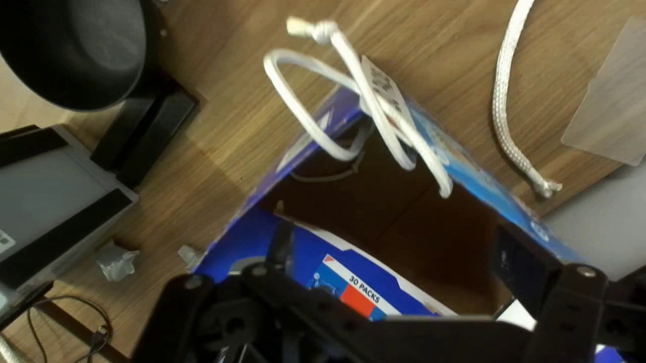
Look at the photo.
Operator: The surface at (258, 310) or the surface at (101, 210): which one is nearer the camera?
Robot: surface at (258, 310)
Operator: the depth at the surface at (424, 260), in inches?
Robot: 19.0
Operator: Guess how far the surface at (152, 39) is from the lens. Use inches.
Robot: 14.5
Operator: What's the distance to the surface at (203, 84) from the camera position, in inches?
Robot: 17.0
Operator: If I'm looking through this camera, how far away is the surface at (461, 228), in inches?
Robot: 18.2
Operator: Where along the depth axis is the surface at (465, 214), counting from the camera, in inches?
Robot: 17.9
